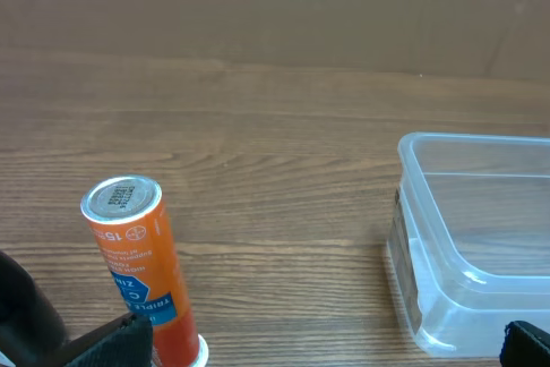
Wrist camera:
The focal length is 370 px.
The gripper's remaining advance to be level with the dark bottle is 6 centimeters.
The lateral correction needed for the dark bottle is to the left.
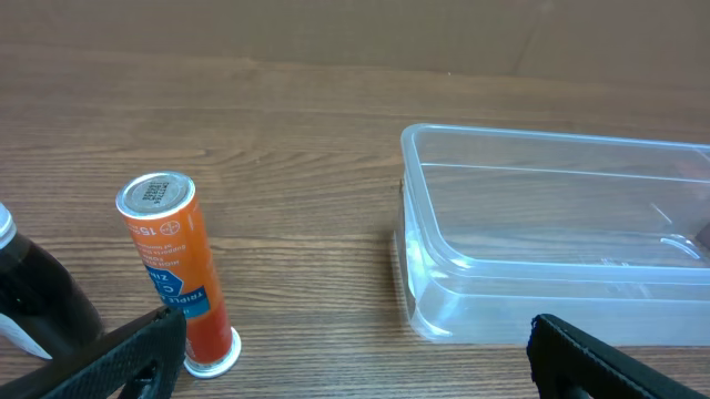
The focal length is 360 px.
The gripper's remaining advance to be level with the dark bottle is 6 centimeters.
The lateral correction needed for the dark bottle is to the left.
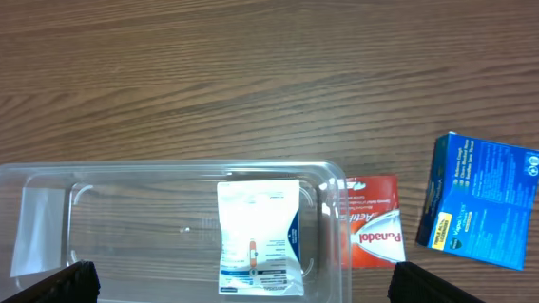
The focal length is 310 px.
The gripper's remaining advance to be level with the blue box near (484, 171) is 18 centimeters.
The lateral correction needed for the blue box is to the right.
